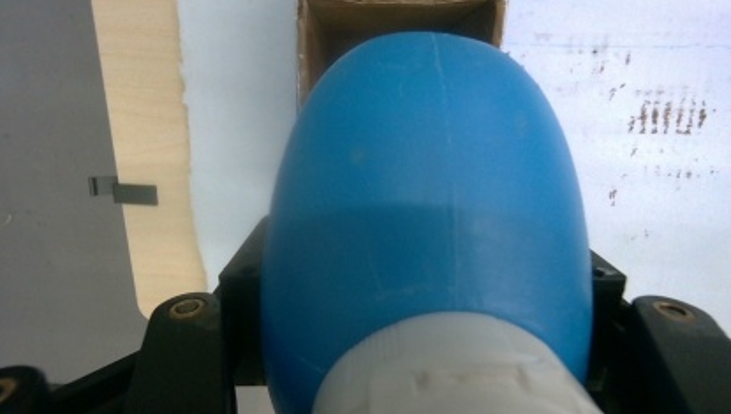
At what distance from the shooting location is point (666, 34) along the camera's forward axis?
13.42 inches

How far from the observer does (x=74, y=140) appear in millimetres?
886

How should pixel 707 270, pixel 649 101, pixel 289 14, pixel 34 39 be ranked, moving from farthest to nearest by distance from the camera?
1. pixel 34 39
2. pixel 707 270
3. pixel 649 101
4. pixel 289 14

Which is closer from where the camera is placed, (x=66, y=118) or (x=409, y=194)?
(x=409, y=194)

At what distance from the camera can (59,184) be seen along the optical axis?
0.916m

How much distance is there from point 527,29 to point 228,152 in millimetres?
295

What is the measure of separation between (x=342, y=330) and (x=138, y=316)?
1.189m

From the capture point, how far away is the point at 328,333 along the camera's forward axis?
62mm

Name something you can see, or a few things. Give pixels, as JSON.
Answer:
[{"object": "cap", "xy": [450, 374]}]

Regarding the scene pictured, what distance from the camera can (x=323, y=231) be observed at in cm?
6.6

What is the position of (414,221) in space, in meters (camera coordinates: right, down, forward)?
(0.008, 0.002, 0.063)

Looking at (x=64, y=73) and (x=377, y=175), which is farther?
(x=64, y=73)

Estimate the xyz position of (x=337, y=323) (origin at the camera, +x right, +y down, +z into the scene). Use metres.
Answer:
(-0.005, 0.019, 0.061)

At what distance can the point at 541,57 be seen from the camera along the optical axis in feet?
1.128

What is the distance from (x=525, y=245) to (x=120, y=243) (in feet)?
3.668

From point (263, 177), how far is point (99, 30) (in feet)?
0.627

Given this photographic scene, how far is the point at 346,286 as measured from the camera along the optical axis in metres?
0.062

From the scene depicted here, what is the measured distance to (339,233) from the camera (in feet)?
0.212
